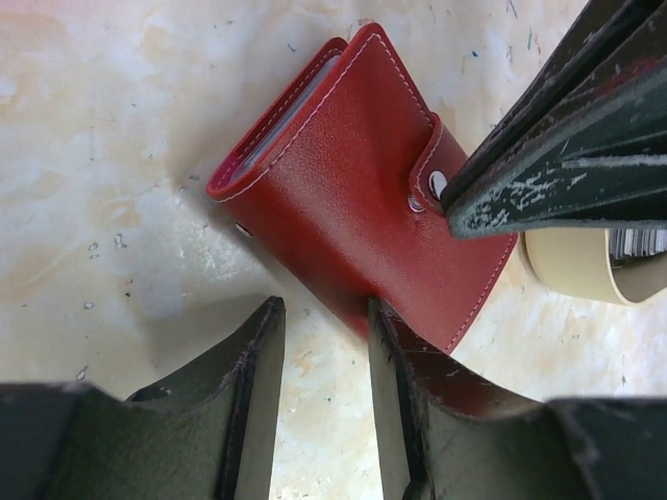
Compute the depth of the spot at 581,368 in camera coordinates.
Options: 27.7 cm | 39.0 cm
27.7 cm
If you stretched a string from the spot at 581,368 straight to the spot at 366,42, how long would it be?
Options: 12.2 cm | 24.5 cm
24.5 cm
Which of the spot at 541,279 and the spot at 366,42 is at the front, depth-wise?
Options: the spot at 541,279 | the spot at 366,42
the spot at 366,42
